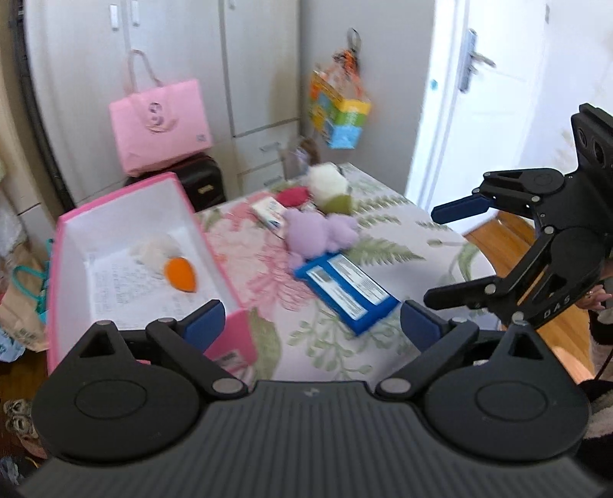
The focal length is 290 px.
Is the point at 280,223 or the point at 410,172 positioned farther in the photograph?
the point at 410,172

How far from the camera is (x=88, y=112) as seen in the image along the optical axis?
66.9 cm

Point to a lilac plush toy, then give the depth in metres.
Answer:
(318, 232), 0.397 metres

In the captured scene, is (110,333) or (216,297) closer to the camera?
(110,333)

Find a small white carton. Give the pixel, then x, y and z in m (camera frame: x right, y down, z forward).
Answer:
(270, 211), at (-0.065, -0.042, 0.472)

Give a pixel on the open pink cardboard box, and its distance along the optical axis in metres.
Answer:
(127,192), 0.366 metres

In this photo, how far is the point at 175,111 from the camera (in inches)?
31.36

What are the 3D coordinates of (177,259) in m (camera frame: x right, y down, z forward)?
(-0.179, 0.031, 0.357)

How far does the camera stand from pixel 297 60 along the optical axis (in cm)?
108.4

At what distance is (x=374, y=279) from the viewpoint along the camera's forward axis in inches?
15.52

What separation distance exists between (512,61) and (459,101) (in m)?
0.423

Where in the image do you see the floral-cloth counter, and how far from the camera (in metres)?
(402, 238), 0.461 metres

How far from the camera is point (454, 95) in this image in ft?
2.456

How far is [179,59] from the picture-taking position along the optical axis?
78.3cm

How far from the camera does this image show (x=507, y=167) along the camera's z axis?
126.0 centimetres

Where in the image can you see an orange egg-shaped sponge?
[180,274]

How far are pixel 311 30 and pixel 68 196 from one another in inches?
45.76

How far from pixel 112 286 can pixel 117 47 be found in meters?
0.800

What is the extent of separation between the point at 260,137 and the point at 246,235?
34.48 inches

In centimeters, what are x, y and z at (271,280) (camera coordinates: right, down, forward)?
(-5.2, 6.1, 38.9)

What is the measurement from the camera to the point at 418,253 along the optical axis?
1.426 feet

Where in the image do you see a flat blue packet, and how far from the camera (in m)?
[345, 293], 0.353 m
